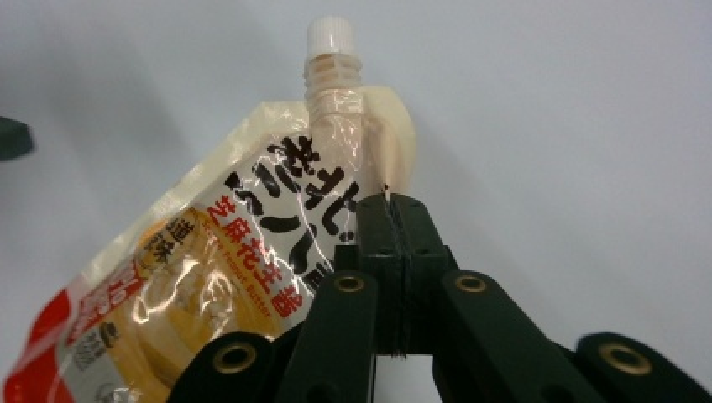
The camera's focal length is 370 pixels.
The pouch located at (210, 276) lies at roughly 95mm from the camera.
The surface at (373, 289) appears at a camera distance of 70mm.
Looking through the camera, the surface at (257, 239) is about 98mm away.
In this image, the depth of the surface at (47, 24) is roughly 227mm.
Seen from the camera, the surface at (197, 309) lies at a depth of 93mm.
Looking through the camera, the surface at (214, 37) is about 226mm away.
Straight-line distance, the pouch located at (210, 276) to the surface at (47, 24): 243mm.
